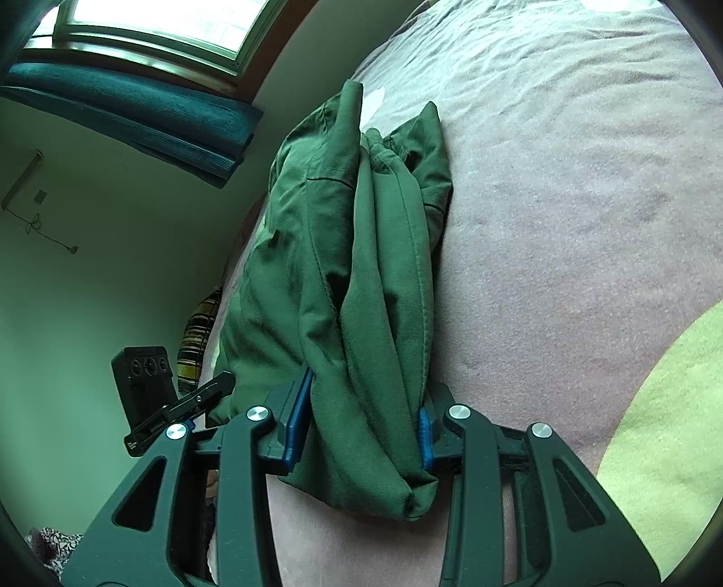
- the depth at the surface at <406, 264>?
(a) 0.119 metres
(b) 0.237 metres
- (a) 0.119 metres
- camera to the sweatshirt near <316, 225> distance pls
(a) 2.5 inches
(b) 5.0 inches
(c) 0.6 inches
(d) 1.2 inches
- (b) 5.0 inches
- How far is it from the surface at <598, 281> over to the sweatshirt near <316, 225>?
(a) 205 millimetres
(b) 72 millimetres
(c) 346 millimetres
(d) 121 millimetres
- (d) 121 millimetres
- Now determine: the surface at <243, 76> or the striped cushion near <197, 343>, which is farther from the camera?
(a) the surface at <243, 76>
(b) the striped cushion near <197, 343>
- (b) the striped cushion near <197, 343>
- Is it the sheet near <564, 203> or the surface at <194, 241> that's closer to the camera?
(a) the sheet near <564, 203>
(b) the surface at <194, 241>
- (a) the sheet near <564, 203>
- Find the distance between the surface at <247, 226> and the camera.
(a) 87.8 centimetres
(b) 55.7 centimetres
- (a) 87.8 centimetres
